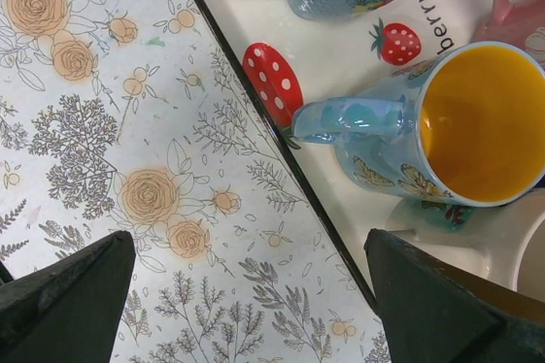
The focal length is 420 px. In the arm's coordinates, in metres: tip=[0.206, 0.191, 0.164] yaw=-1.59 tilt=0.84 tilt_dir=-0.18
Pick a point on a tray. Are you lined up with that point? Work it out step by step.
Tray: at (328, 51)
Where the gripper would land if lowered straight down: (214, 203)
Error right in the image: about 0.086 m
Error up in the image: about 0.113 m
Image right, in the arm's axes = (cos(yaw), sin(yaw)) = (cos(-1.59), sin(-1.59)) = (-0.019, -1.000)
Image up, in the arm's axes = (-sin(yaw), cos(yaw)) = (1.000, -0.019)
Move = error right * image right + error up * image up = 0.086 * (-0.019, -1.000) + 0.113 * (1.000, -0.019) = (0.111, -0.088) m
Goal = tip + move = (0.206, 0.191) + (0.111, -0.088) = (0.317, 0.103) m
Distance to move = sqrt(0.111^2 + (-0.088)^2) = 0.142 m
Lined up (within 0.02 m)? 0.142 >= 0.02, so no
